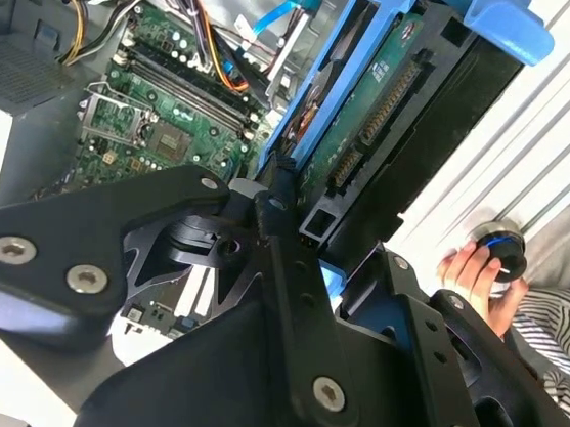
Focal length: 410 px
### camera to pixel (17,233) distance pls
7.1 centimetres

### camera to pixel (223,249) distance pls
11.3 centimetres

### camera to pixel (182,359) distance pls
6.8 centimetres

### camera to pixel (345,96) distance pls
14.6 centimetres

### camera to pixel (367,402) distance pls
7.5 centimetres

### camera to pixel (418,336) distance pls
9.0 centimetres

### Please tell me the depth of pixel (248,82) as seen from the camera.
36.2 centimetres

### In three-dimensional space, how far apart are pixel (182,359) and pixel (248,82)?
32.7 centimetres

